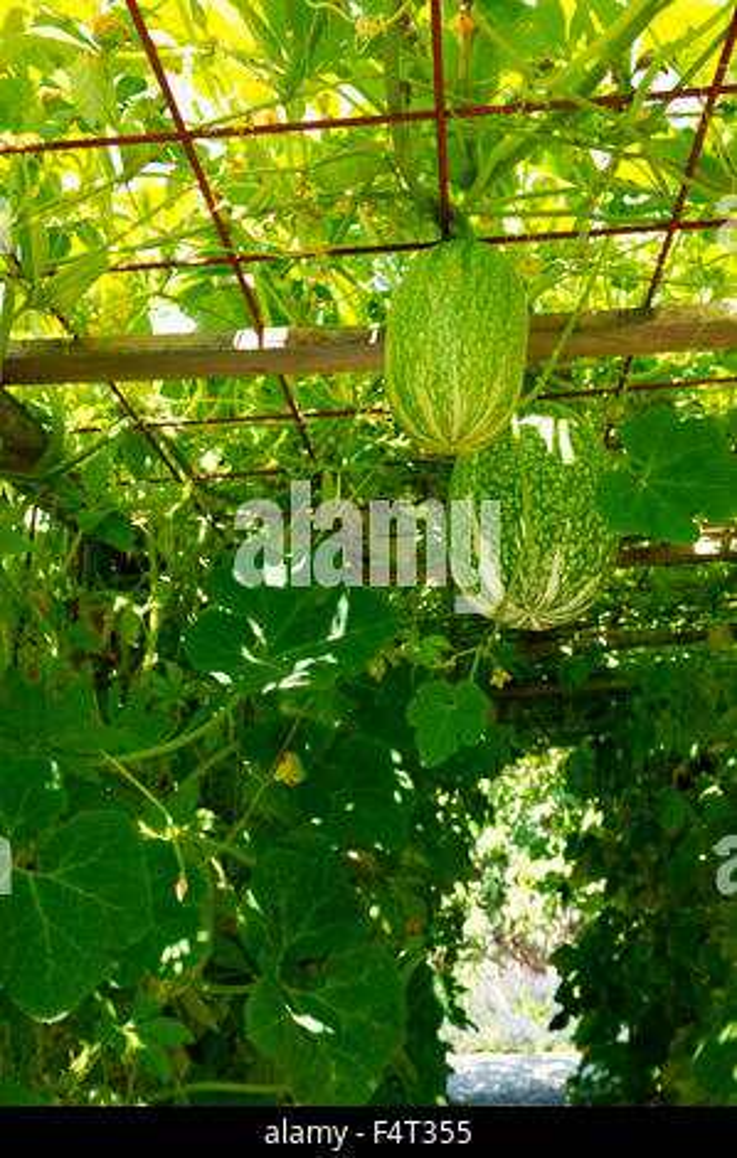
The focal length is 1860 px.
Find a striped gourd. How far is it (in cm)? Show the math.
Location: (457, 346)
Edge pixels: (447, 452), (467, 240)
Size in pixels = √((467 − 447)² + (452 − 240)²) = 213 px
True size ≈ 23.3 cm
Distance = focal length × true size ÷ size in pixels = 1860 × 23.3 ÷ 213 = 203.5 cm
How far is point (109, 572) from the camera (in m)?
2.978
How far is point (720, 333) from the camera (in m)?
2.233
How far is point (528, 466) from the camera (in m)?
2.405
